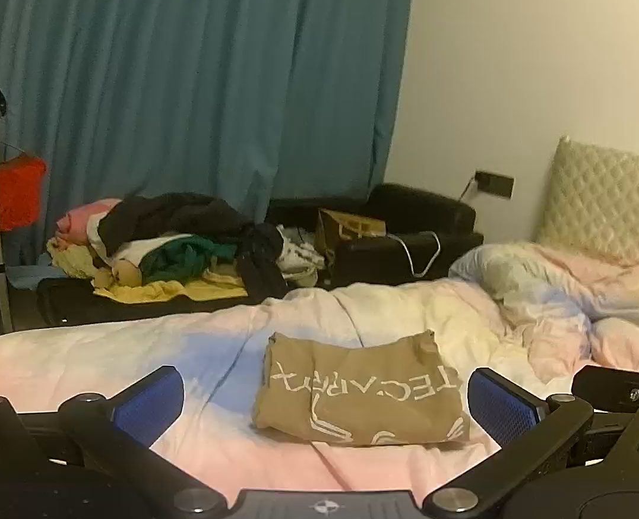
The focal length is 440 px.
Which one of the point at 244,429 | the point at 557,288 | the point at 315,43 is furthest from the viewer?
the point at 315,43

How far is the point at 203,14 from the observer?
148.3cm

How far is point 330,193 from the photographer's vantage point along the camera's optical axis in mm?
2065

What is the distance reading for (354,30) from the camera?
5.980 feet

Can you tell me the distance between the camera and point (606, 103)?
124.2cm

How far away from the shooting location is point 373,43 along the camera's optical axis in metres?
1.896

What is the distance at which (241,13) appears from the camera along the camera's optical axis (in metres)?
1.534

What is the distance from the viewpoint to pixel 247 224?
1459mm

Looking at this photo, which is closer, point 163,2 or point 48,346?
point 48,346

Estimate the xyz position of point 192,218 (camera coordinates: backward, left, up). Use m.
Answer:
(-1.330, 0.391, 0.124)

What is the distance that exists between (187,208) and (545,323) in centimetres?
105.6

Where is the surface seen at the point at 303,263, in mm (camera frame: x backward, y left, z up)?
(-1518, 53, -13)

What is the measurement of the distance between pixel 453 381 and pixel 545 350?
10.63 inches

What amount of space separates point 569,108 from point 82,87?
1.762 metres

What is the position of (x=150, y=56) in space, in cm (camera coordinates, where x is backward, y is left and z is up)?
(-145.1, 63.0, 75.4)

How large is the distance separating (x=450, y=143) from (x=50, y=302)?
64.91 inches

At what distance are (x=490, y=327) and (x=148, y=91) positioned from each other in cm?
140.5

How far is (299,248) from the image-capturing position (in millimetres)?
1606

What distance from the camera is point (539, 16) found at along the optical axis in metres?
1.382

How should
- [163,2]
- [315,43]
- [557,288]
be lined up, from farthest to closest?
[315,43] > [163,2] > [557,288]

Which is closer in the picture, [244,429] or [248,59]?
[244,429]

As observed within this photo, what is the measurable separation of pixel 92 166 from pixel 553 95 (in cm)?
172.3

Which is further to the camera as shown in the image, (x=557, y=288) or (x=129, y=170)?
(x=129, y=170)
